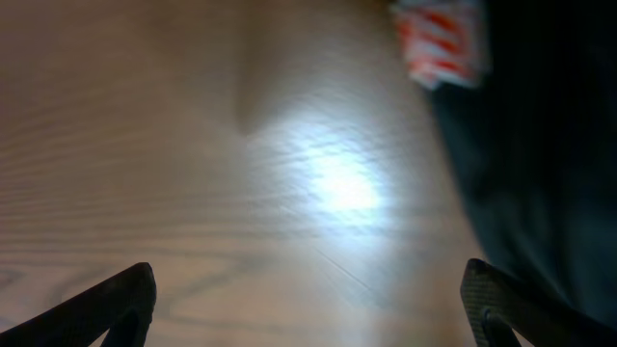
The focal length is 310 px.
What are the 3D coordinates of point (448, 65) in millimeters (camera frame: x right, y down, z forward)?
(43, -32, 94)

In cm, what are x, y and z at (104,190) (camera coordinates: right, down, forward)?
(-10.3, 0.9, 15.9)

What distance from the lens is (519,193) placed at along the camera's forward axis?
0.107 m

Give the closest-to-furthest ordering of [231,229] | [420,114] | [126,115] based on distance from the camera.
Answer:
[420,114] < [126,115] < [231,229]

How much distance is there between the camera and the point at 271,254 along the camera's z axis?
0.527ft

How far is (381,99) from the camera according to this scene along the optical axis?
10.9 centimetres

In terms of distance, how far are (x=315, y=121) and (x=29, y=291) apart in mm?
261

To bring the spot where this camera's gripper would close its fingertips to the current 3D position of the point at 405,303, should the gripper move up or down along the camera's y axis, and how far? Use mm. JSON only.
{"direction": "down", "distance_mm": 33}

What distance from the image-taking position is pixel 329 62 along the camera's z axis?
0.106 meters

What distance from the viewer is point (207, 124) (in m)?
0.128

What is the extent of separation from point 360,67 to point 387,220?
0.217ft

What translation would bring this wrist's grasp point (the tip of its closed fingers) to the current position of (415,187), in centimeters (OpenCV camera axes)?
(4.4, -2.9, 3.0)

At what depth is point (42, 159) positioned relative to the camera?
0.156 m

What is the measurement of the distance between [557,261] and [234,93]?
13.5 centimetres

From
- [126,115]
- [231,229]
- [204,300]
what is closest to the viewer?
[126,115]

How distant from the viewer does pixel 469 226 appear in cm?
13.0

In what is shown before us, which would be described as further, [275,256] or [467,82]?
[275,256]

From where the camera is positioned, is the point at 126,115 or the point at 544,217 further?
the point at 126,115

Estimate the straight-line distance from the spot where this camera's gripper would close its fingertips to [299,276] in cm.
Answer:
7.3

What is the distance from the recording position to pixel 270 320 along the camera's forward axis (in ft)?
0.630

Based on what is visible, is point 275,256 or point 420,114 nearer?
point 420,114

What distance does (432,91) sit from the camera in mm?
102

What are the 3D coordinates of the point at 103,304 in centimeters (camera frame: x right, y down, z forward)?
(-4.7, 3.1, 7.2)

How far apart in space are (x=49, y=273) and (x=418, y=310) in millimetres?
240

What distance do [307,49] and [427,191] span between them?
0.072 metres

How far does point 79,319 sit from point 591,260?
0.506ft

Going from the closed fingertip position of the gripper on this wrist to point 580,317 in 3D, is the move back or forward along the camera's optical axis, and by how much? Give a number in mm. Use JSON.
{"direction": "back", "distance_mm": 34}
